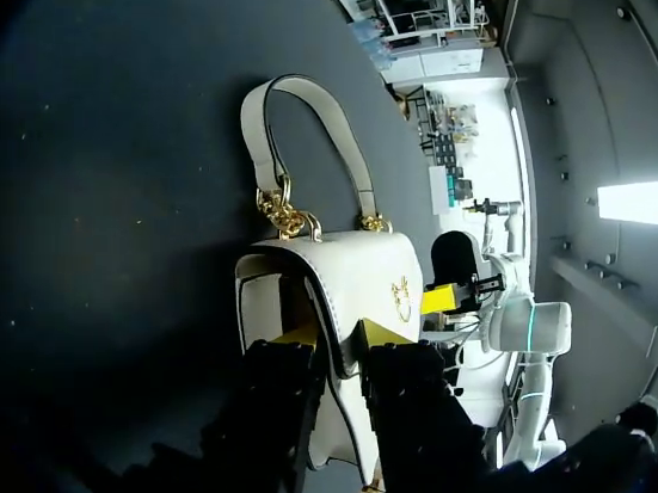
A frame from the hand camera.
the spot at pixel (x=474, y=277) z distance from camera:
288 millimetres.
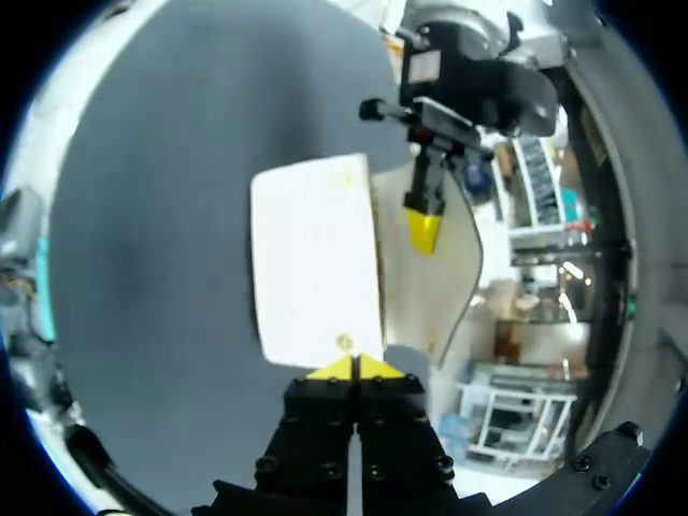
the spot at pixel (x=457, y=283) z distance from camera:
161 millimetres.
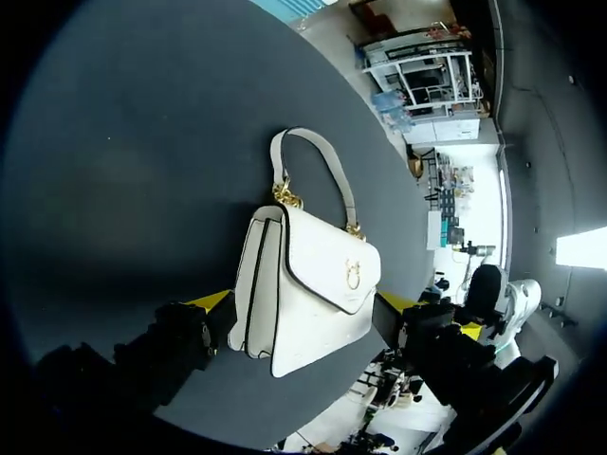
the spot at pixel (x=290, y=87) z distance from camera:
212 millimetres.
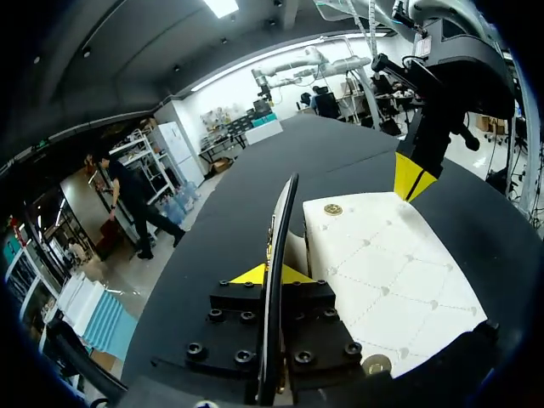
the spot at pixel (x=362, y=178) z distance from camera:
348 millimetres.
